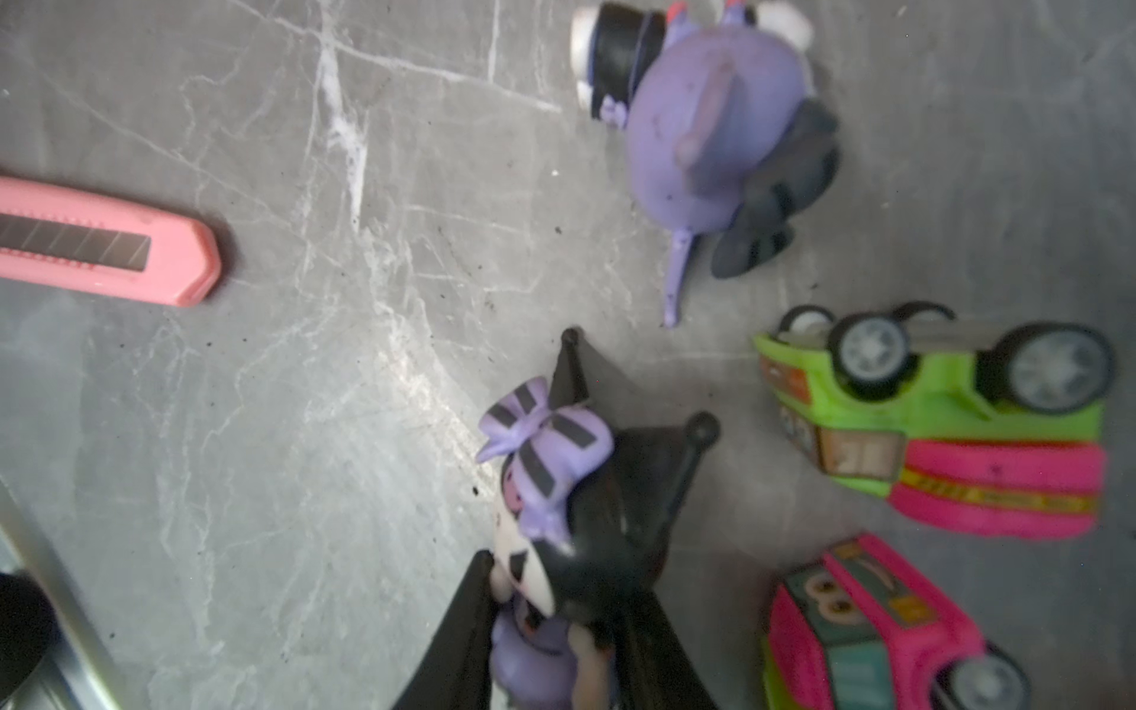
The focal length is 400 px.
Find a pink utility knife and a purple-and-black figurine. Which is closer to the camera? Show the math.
Pink utility knife: at (136, 252), depth ~ 11.6 cm
Purple-and-black figurine: at (554, 625), depth ~ 7.0 cm
Depths: 7.0 < 11.6
Closer: purple-and-black figurine
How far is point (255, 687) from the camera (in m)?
0.115
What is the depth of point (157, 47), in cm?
12.5
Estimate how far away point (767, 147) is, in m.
0.063
